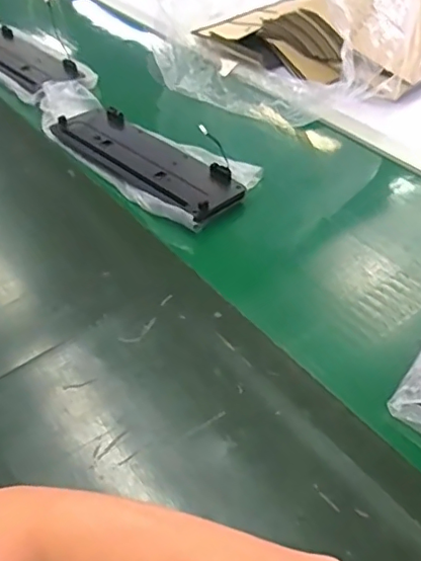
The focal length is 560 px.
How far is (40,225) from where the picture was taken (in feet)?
2.544

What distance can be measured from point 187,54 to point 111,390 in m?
0.787

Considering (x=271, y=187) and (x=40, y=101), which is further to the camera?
(x=271, y=187)

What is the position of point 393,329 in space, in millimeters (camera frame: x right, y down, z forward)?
(205, 55, 633)

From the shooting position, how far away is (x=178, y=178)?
810mm

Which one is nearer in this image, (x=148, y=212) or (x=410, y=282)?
(x=410, y=282)

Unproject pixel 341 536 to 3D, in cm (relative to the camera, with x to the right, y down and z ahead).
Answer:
(11.0, 21.5, 47.2)

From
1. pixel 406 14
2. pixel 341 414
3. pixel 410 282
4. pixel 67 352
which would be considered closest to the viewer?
pixel 341 414

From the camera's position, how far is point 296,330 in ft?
2.150

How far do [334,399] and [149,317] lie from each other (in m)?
0.225

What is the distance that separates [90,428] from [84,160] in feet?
1.596

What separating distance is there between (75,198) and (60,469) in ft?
1.350

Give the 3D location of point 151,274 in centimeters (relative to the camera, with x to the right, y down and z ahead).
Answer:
(-7.2, -0.7, 68.5)

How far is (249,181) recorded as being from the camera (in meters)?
0.818

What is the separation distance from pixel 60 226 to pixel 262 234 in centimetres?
44.9

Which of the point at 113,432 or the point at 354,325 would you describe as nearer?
the point at 113,432

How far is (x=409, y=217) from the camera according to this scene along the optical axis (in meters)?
0.794

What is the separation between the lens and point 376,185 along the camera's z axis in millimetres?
1048

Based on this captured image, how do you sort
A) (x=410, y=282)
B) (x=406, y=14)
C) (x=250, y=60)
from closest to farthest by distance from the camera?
(x=410, y=282) → (x=406, y=14) → (x=250, y=60)

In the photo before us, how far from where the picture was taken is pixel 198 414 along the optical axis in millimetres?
553

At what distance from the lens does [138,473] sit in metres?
0.515

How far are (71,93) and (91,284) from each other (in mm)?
440

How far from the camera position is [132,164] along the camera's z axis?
86.6 centimetres
